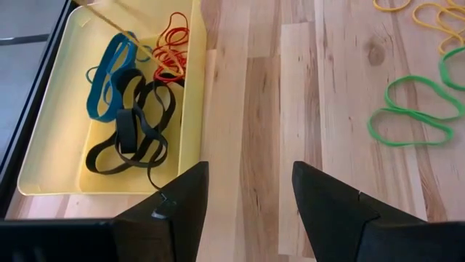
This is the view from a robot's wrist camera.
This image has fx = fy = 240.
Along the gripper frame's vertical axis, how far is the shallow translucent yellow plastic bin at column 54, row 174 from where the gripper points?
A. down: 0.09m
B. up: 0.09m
A. down: 0.09m
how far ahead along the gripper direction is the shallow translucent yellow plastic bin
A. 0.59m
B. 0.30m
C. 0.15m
C. 0.15m
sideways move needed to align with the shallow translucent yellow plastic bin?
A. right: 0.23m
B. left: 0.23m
B. left: 0.23m
